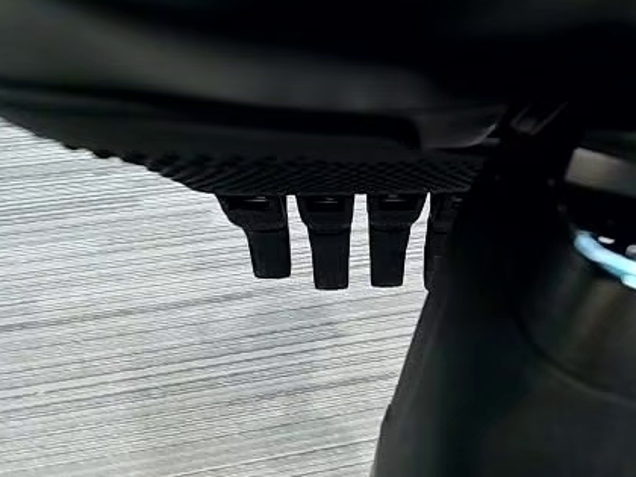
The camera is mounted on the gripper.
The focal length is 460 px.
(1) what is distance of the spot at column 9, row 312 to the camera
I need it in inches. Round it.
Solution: 24 in, roughly.
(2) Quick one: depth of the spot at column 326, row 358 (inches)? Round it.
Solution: Roughly 23 in.
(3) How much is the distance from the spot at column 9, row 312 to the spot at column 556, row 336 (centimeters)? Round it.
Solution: 69 cm
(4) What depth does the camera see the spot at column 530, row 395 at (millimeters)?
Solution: 64 mm.
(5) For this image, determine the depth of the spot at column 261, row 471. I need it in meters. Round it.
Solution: 0.53 m.
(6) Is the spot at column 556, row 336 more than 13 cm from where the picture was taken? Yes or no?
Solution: no
